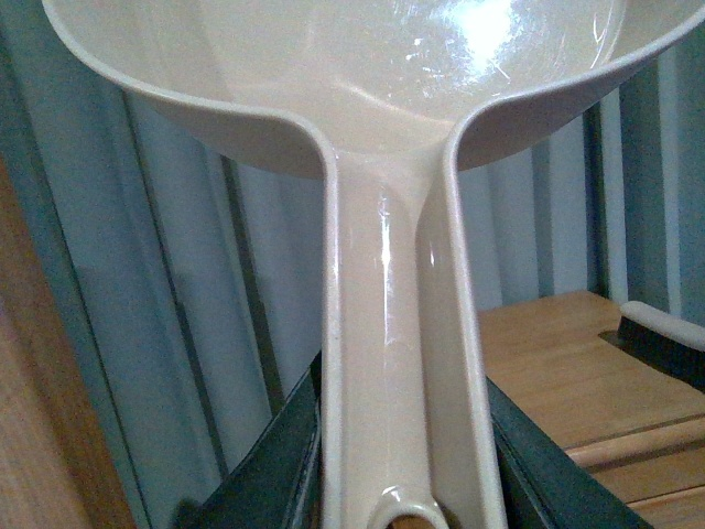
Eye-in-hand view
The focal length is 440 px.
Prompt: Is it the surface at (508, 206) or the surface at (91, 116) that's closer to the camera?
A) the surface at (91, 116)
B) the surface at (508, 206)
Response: A)

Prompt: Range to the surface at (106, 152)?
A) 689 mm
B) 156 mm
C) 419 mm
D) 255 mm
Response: A)

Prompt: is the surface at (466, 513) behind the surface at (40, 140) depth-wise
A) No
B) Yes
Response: A)

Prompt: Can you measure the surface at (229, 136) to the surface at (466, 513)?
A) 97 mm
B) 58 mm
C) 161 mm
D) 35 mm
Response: A)

